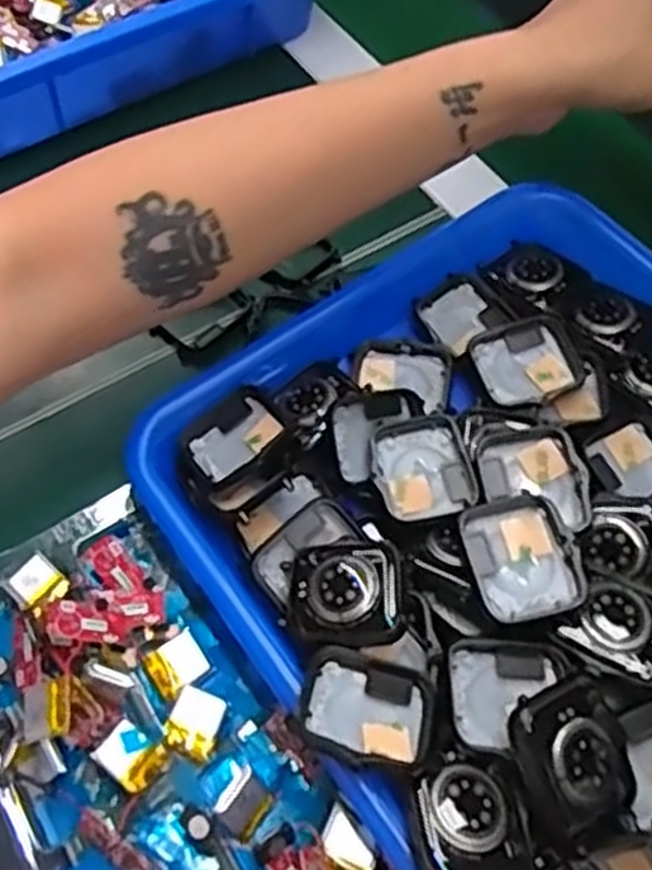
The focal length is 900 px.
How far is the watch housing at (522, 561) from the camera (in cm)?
31.4
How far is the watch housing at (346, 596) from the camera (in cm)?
31.4
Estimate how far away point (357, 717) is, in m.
0.283
